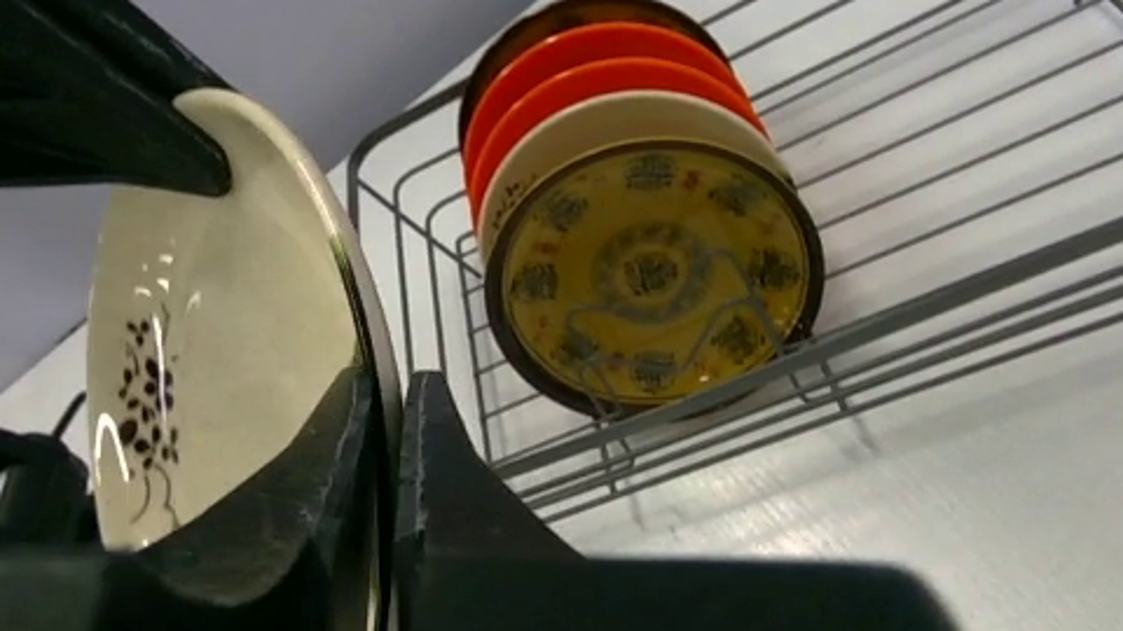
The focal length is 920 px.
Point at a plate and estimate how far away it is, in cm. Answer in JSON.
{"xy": [625, 267], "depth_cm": 42.7}
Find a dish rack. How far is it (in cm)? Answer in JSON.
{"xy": [948, 64], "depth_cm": 48.2}
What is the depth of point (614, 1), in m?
0.465
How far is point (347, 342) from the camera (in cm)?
17.8
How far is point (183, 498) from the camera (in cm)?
22.7
